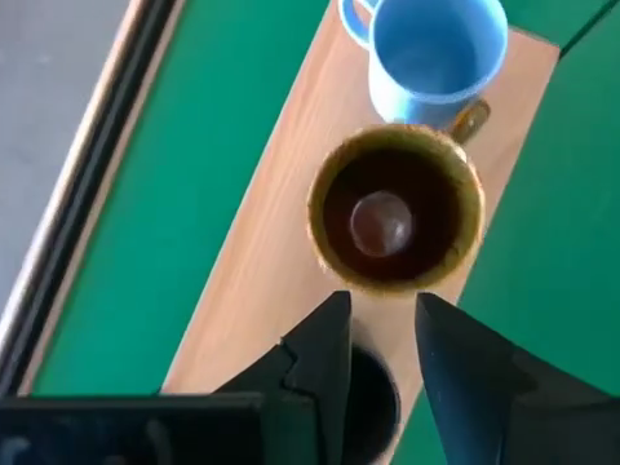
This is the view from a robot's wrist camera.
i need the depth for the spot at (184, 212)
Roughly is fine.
around 41 centimeters
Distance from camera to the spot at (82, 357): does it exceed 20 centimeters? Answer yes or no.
yes
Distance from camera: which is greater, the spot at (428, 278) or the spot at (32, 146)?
the spot at (32, 146)
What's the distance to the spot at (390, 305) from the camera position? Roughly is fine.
around 34 centimeters
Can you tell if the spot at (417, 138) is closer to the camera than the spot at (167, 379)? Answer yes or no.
yes
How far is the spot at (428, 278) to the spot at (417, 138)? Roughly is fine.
around 8 centimeters
